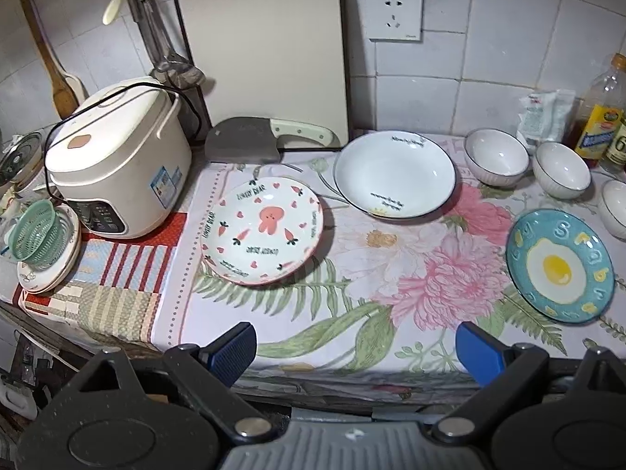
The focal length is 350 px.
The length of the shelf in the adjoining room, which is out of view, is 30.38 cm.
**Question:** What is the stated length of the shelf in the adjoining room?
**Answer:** The stated length of the shelf is 30.38 cm.

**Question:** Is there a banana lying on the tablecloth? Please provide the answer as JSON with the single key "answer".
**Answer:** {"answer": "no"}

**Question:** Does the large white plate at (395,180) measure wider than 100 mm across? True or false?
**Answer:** true

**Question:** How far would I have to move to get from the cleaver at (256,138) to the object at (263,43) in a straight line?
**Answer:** 181 mm

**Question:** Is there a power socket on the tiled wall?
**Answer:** Yes, there is a power socket on the tiled wall.

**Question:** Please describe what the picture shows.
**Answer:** The picture shows a kitchen surface with a floral cloth, on which plates, bowls, a cleaver and a white rice cooker are arranged against a tiled wall, with a dark gripper in the foreground.

